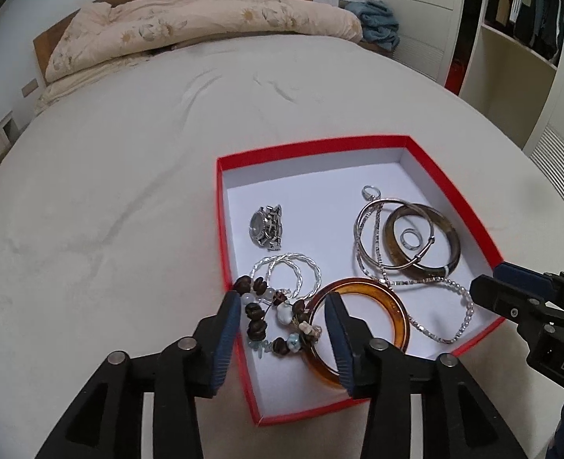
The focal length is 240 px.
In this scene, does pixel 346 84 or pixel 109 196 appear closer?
pixel 109 196

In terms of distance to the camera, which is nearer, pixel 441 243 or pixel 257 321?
pixel 257 321

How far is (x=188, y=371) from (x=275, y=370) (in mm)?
89

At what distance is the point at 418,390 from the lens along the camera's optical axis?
0.199ft

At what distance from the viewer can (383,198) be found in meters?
0.221

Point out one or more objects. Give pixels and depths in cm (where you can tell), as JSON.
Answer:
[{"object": "red box", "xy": [221, 219], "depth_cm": 17.0}, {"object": "beaded bracelet", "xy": [272, 321]}, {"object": "amber bangle", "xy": [396, 309]}, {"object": "bed", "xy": [119, 202], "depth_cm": 22.8}]

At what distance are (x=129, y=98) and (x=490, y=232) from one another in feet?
2.413

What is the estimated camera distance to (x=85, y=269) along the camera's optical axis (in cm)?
17.6

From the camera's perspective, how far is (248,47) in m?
0.691

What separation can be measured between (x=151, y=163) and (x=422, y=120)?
437mm

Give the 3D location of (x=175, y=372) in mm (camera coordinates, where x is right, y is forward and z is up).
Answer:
(-33, 60, -43)

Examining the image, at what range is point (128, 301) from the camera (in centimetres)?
16.2

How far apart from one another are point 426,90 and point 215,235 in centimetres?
63.8

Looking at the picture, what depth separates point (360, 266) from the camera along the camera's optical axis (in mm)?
178

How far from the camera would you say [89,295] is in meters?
0.161

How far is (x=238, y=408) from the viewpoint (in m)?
0.121

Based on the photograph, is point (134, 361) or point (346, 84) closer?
point (134, 361)

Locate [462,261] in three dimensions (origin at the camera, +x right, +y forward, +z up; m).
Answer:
(0.163, 0.173, -0.028)
